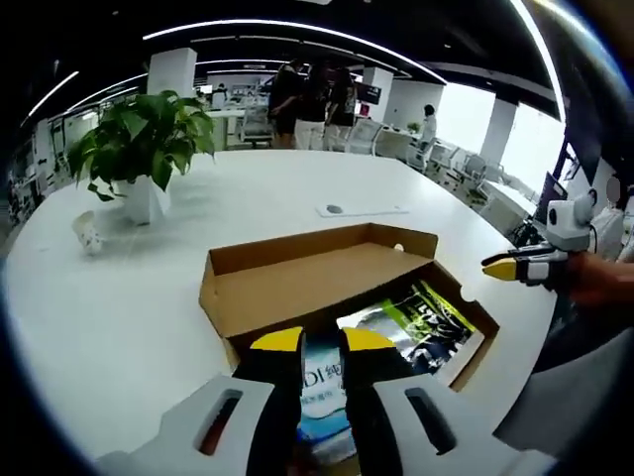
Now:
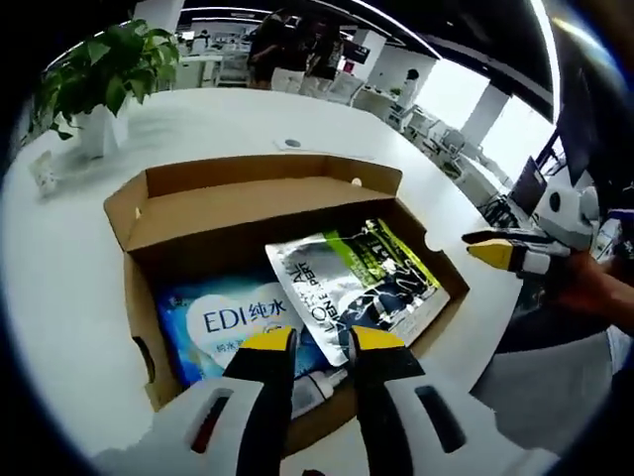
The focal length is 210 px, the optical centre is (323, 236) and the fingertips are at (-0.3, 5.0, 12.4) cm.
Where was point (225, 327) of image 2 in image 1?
[307, 386]
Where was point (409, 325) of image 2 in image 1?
[451, 366]
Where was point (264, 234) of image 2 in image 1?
[334, 310]
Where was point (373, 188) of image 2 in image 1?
[414, 253]
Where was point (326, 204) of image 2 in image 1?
[381, 281]
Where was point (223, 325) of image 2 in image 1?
[305, 384]
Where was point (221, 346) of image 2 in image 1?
[305, 400]
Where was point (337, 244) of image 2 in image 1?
[391, 310]
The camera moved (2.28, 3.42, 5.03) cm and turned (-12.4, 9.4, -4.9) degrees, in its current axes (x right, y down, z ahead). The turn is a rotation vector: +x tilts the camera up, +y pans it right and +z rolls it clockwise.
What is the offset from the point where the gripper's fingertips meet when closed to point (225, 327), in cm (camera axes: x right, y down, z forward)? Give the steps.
In image 1: (307, 386)
Lens distortion: too large to triangulate
Estimated depth ≈ 15.1 cm
Right of the camera ≈ -8.3 cm
Down from the camera ≈ 7.7 cm
From the fingertips = (right, down, depth) − fingertips = (-8.3, 7.7, 15.1) − (-0.3, 5.0, 12.4) = (-8.0, 2.7, 2.7) cm
Between the fingers? no
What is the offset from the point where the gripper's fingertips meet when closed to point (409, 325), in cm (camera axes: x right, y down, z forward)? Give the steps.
In image 1: (451, 366)
Lens distortion: too large to triangulate
Estimated depth ≈ 16.9 cm
Right of the camera ≈ 7.9 cm
Down from the camera ≈ 8.2 cm
From the fingertips = (right, down, depth) − fingertips = (7.9, 8.2, 16.9) − (-0.3, 5.0, 12.4) = (8.2, 3.2, 4.5) cm
Between the fingers? no
